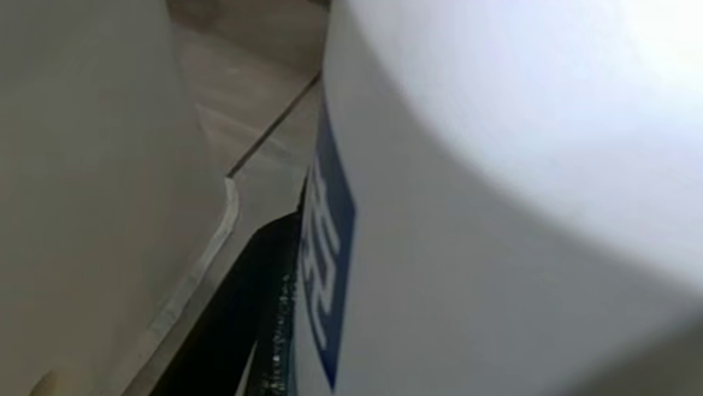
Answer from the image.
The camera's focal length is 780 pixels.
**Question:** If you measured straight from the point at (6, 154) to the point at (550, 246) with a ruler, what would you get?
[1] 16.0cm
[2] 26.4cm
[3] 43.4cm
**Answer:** 1

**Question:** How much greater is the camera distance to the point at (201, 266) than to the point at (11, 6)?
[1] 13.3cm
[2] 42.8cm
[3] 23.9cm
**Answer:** 1

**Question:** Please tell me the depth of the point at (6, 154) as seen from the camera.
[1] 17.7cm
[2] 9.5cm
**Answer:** 1

